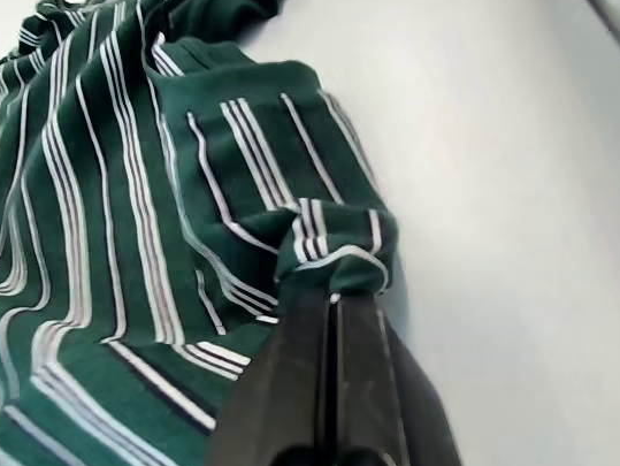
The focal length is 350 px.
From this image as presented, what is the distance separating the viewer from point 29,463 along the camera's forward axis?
4.13 inches

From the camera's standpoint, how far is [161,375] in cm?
10.2

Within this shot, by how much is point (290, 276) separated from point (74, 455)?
0.274 ft

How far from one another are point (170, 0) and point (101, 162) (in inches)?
3.99

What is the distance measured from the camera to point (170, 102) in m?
0.169

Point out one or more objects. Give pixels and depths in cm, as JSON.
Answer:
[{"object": "T-shirt", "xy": [177, 188], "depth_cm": 14.7}]

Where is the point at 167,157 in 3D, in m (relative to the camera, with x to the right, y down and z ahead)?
(-0.066, -0.035, 0.167)

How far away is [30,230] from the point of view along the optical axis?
0.181 m

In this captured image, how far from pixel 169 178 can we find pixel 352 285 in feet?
0.372

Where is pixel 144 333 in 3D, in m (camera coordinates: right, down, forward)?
(-0.062, 0.038, 0.130)

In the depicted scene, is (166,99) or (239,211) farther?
(166,99)

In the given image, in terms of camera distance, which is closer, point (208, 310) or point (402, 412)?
point (402, 412)

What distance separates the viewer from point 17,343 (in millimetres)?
139

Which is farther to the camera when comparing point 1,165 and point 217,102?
point 1,165

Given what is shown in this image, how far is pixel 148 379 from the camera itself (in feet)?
0.334

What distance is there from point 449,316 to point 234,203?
83mm

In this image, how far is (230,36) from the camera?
0.669 ft

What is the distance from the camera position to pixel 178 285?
0.441ft
